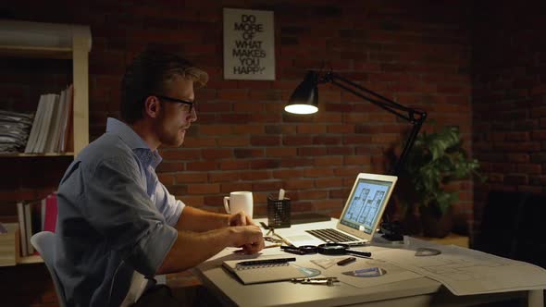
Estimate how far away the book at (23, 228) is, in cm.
243.6
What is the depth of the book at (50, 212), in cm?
244.7
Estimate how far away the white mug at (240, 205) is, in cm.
218.9
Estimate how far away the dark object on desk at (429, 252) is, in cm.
167.2
